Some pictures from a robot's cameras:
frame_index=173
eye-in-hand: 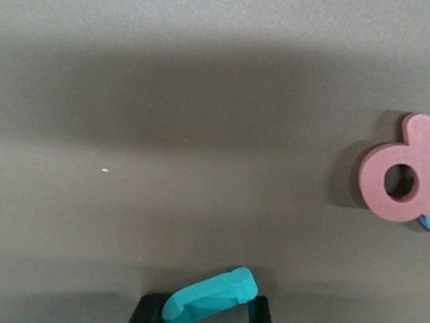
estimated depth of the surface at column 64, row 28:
0.125 m
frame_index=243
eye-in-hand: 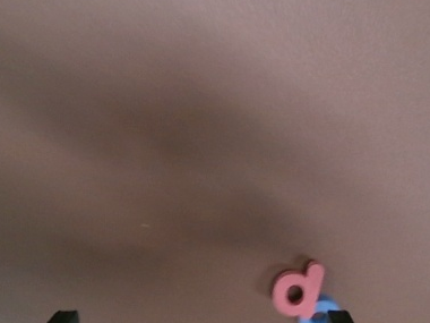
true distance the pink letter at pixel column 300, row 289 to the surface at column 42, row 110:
0.171 m
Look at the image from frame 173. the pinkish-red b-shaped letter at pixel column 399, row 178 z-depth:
0.141 m
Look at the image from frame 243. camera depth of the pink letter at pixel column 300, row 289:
0.254 m
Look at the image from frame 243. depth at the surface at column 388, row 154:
0.234 m
